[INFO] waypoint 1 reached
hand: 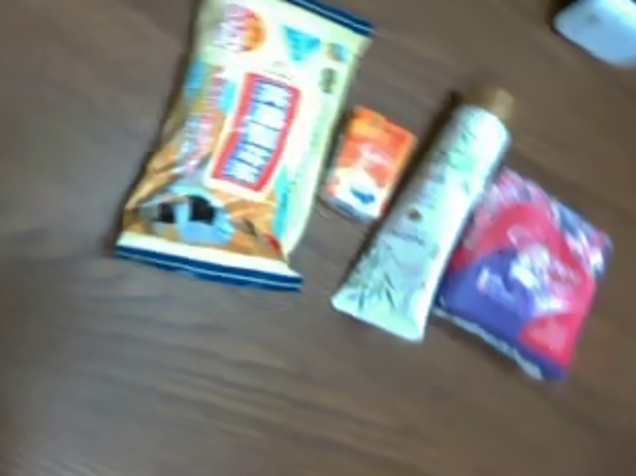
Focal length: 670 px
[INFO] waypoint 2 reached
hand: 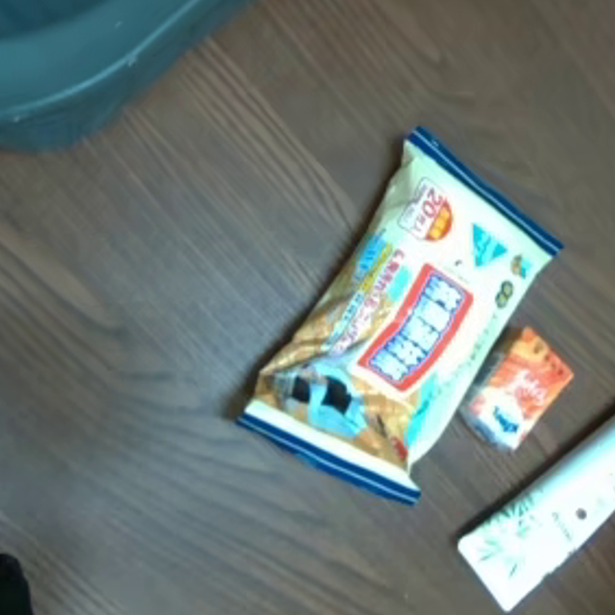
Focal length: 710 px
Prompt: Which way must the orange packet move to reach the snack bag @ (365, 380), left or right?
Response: Left.

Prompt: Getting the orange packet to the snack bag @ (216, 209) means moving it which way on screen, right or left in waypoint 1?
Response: Left.

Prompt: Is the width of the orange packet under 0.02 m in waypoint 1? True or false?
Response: False.

